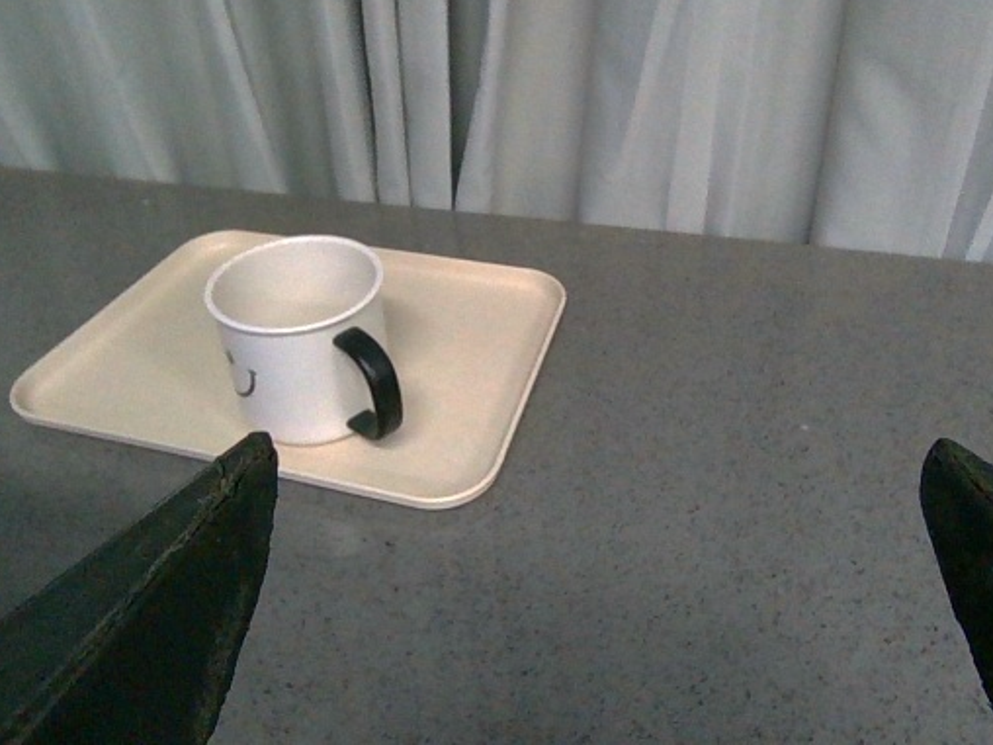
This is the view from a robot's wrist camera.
the mug near [294, 304] width (real) (inches): 3
the mug near [294, 304] length estimate (inches): 5
depth reading for the mug near [294, 304] (inches): 19
